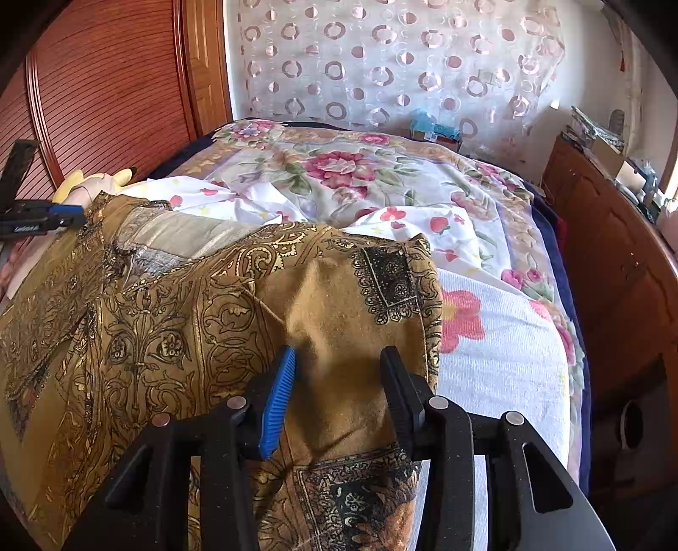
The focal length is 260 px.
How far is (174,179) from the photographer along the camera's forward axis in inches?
18.72

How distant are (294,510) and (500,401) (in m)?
0.11

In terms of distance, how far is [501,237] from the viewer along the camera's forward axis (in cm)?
62.8

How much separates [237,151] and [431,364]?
1.07 m

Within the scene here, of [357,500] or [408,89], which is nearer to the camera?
[357,500]

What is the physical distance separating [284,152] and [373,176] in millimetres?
374

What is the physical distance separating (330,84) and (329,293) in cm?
193.4

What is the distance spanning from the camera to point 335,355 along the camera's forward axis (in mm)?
116

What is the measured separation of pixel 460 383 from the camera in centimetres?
11.6

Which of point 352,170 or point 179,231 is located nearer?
point 179,231

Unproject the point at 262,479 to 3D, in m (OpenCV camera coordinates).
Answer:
(-0.030, 0.077, 0.085)

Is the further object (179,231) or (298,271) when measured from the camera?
(179,231)

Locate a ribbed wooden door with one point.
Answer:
[106,93]

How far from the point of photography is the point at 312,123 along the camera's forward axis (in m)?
1.19

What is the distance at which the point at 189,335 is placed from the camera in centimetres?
12.3

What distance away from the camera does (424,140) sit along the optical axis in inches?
52.63

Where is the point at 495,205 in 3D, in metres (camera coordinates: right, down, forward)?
(0.521, -0.279, 0.730)

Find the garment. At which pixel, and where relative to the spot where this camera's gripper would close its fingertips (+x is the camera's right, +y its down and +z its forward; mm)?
(178, 339), offset (-86, -10, -7)

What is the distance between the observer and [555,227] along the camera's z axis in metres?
0.71
